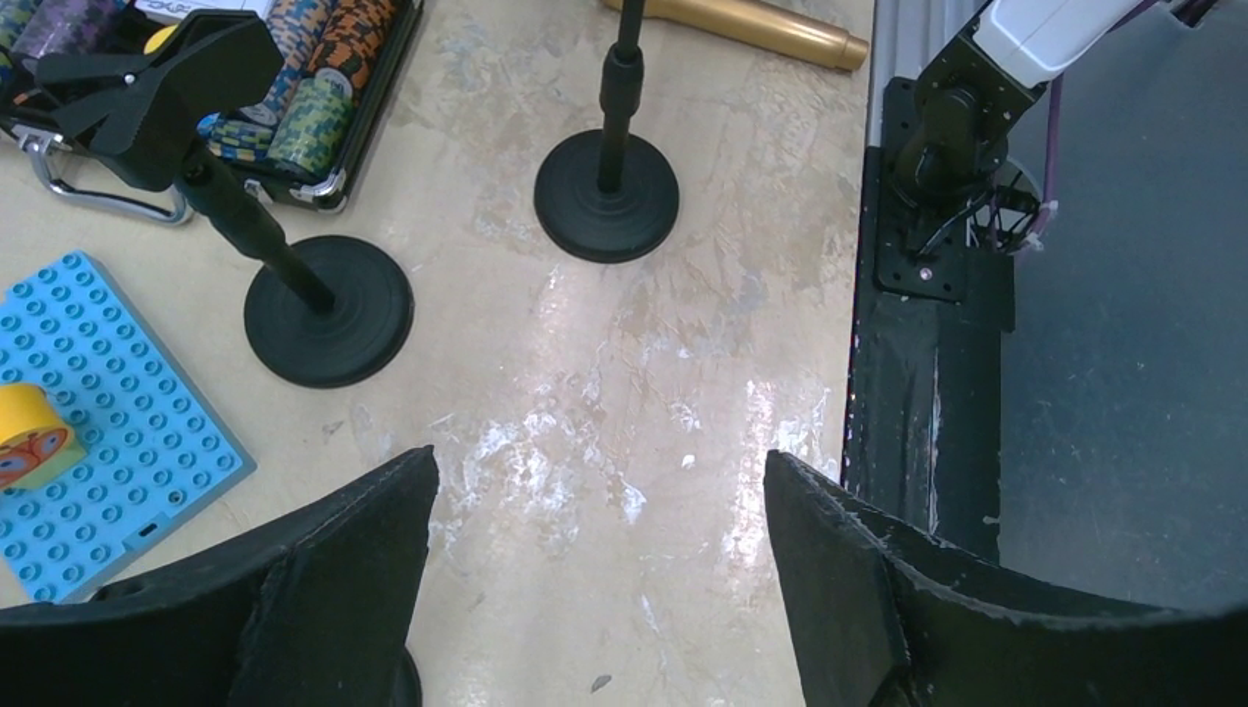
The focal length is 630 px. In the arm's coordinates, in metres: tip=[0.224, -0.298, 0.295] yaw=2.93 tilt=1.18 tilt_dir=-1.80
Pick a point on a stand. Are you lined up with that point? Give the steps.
Stand: at (608, 190)
Where the gripper would land if lowered straight down: (592, 538)
Offset right in the image ≈ 0.006 m
Offset up in the image ≈ 0.246 m
Image right, in the arm's axes = (cos(yaw), sin(yaw)) = (cos(2.93), sin(2.93)) = (-0.978, 0.210)
Image up, in the arm's axes = (-sin(yaw), cos(yaw)) = (-0.210, -0.978)
Move = offset right * image right + offset up * image up = 0.006 * (-0.978, 0.210) + 0.246 * (-0.210, -0.978) = (-0.058, -0.239) m
Goal = tip + move = (0.224, -0.298) + (-0.058, -0.239) = (0.166, -0.537) m
Length of the move = sqrt((-0.058)^2 + (-0.239)^2) = 0.246 m
Lined up (within 0.02 m)? 0.246 >= 0.02, so no
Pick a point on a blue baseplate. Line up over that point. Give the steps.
Blue baseplate: at (167, 460)
Where the gripper would land if lowered straight down: (592, 538)
Offset right in the image ≈ -0.263 m
Offset up in the image ≈ 0.042 m
Image right, in the arm's axes = (cos(yaw), sin(yaw)) = (cos(2.93), sin(2.93)) = (-0.978, 0.210)
Image up, in the arm's axes = (-sin(yaw), cos(yaw)) = (-0.210, -0.978)
Move = offset right * image right + offset up * image up = -0.263 * (-0.978, 0.210) + 0.042 * (-0.210, -0.978) = (0.248, -0.096) m
Goal = tip + move = (0.224, -0.298) + (0.248, -0.096) = (0.472, -0.394) m
Length of the move = sqrt(0.248^2 + (-0.096)^2) = 0.266 m
Lined up to begin with (within 0.02 m)? 0.266 >= 0.02, so no
